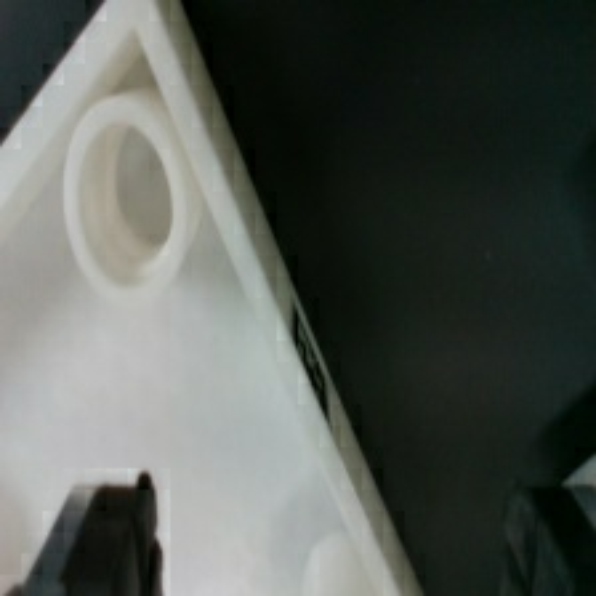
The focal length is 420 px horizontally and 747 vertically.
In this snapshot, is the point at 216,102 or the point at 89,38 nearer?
the point at 89,38

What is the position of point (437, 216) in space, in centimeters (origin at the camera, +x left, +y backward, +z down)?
(-4.8, -15.0, -1.5)

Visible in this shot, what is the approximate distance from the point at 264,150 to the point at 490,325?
9.2cm

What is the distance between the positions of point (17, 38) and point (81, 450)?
8.3 cm

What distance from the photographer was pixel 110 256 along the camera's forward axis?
0.127m

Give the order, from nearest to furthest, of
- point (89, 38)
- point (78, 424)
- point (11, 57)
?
point (89, 38) → point (11, 57) → point (78, 424)

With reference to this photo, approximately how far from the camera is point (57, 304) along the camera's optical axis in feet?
0.484

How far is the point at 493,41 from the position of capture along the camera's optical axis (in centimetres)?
14.0

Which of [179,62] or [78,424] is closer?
[179,62]

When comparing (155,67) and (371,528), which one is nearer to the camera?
(155,67)

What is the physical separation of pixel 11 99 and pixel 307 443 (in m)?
0.120

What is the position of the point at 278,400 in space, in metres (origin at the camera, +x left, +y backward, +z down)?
(0.009, -0.159, 0.023)

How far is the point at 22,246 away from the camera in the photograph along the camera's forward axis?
0.143 meters

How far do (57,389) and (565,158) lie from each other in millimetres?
188

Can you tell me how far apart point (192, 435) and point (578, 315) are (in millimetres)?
148

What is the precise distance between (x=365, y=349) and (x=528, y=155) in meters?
0.068

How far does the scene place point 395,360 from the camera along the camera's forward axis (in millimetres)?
159

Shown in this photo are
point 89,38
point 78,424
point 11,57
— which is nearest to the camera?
point 89,38

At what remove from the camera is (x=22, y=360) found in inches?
5.94

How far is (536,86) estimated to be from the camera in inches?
5.64

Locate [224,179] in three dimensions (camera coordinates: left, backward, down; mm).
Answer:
(21, -116, -18)

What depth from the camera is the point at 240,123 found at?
5.55 inches

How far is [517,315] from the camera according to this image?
158 mm
